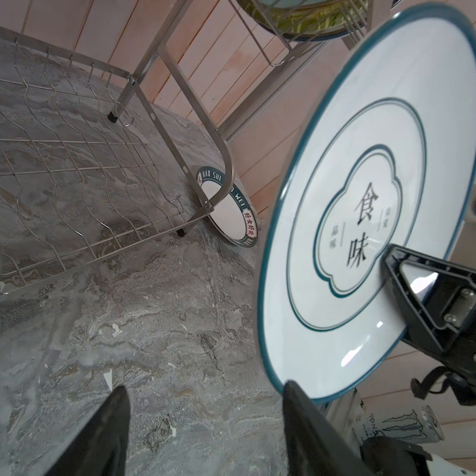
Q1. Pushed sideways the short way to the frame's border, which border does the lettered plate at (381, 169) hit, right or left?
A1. Right

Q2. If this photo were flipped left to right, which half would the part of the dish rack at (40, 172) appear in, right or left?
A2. Right

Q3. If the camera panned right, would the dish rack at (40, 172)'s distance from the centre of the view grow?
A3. Yes

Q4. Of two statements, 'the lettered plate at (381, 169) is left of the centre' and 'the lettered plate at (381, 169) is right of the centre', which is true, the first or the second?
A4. The second

